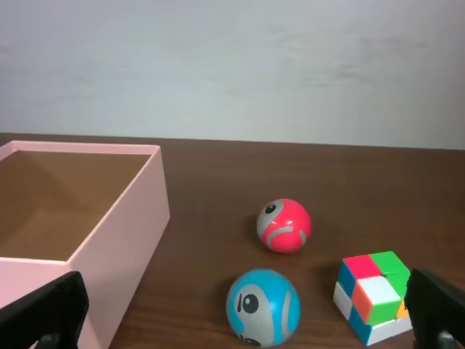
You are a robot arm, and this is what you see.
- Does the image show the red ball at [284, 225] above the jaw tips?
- yes
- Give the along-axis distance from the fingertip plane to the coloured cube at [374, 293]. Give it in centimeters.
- roughly 11.2 centimeters
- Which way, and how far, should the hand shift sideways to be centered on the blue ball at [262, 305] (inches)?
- right 0.7 inches
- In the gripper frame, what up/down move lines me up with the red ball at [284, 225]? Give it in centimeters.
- down 11.4 centimeters
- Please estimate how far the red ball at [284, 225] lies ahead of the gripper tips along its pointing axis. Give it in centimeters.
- roughly 20.3 centimeters
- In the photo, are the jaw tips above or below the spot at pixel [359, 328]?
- above
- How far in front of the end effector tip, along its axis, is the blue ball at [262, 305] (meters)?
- roughly 0.099 meters
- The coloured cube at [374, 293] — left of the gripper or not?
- no
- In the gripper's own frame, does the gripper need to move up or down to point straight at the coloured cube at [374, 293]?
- down
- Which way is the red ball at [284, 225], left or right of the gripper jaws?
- right
